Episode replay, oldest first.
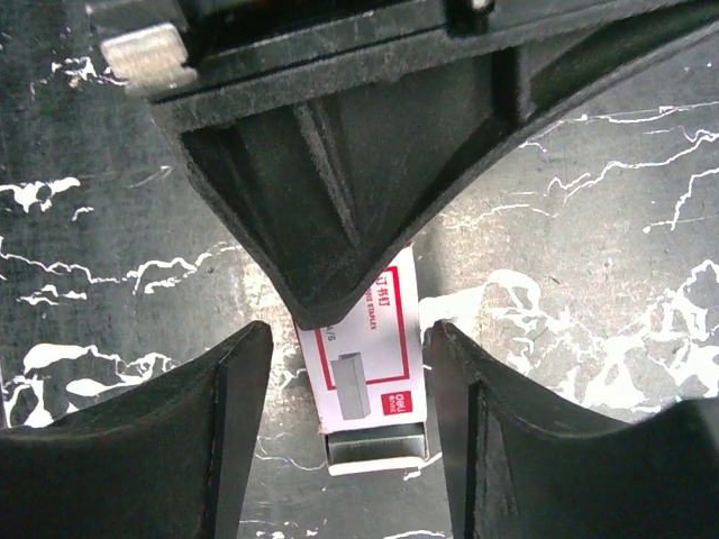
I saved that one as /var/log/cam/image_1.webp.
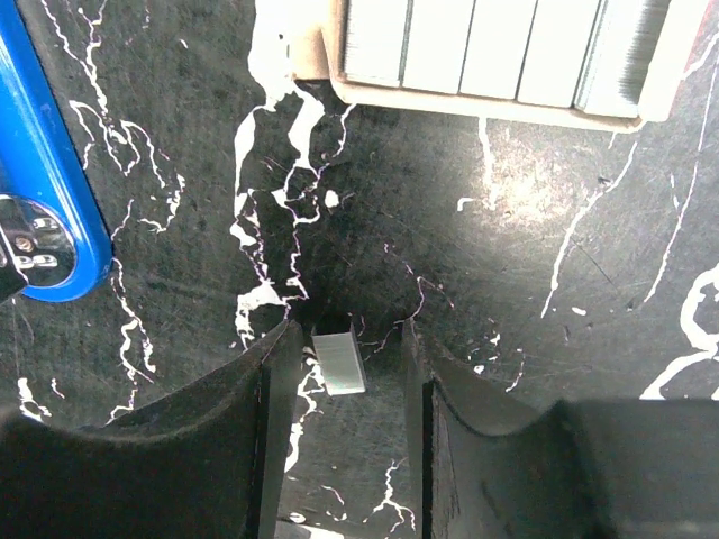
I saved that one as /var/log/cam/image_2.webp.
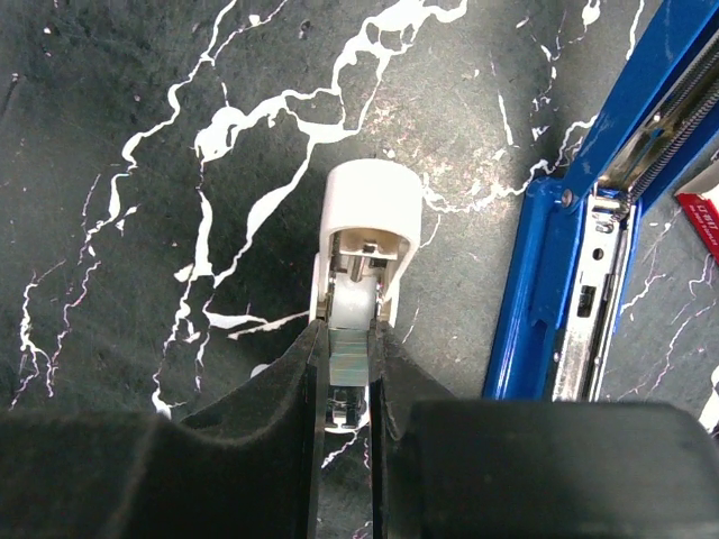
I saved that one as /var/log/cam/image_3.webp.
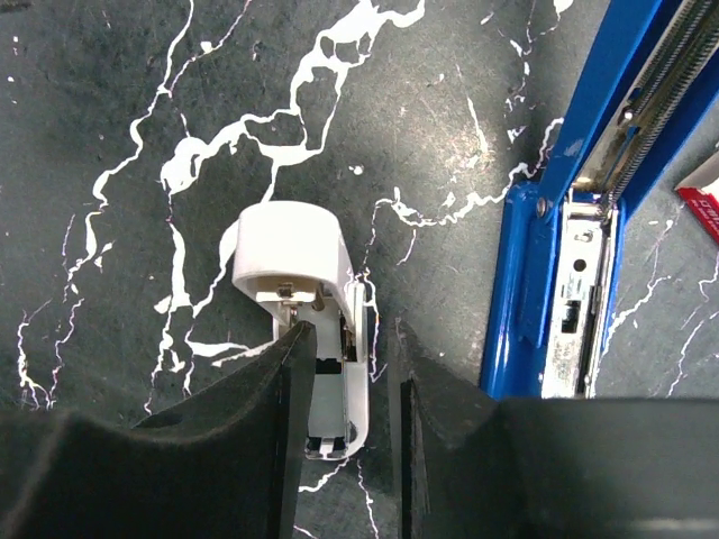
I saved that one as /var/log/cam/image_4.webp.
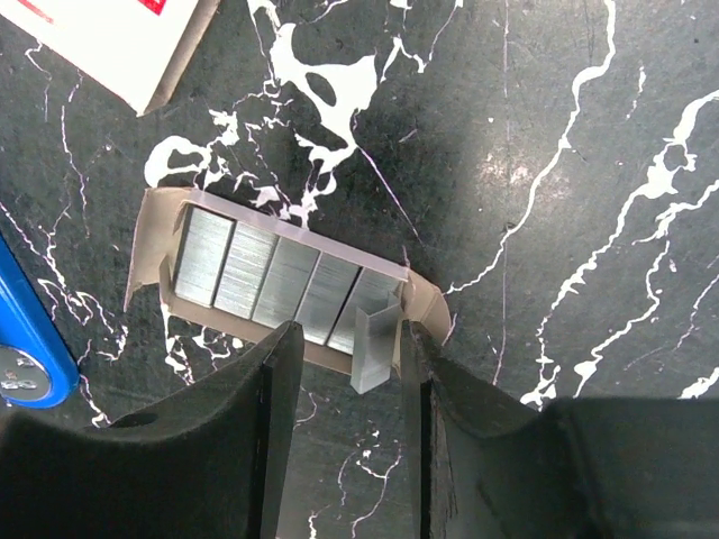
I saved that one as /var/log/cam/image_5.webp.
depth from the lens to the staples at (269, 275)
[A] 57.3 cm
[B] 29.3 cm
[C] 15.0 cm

[C] 15.0 cm

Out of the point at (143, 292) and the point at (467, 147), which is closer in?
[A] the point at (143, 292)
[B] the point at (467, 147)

[B] the point at (467, 147)

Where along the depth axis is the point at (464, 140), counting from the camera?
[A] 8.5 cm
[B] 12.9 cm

[B] 12.9 cm

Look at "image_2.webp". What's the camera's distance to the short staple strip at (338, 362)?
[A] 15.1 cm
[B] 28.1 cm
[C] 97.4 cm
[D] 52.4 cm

[A] 15.1 cm

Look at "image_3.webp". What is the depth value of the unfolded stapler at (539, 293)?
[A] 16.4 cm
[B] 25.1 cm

[A] 16.4 cm

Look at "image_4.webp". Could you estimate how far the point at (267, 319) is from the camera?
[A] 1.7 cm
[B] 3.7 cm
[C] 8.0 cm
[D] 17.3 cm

[D] 17.3 cm

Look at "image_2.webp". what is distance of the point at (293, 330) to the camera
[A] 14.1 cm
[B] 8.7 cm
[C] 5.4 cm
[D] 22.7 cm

[A] 14.1 cm

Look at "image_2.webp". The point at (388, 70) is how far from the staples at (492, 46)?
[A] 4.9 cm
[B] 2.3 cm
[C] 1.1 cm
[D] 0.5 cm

[B] 2.3 cm

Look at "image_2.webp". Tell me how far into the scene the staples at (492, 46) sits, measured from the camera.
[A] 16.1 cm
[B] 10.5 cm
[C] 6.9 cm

[B] 10.5 cm

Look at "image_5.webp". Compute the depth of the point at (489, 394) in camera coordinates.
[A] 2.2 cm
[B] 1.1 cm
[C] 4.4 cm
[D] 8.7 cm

[D] 8.7 cm

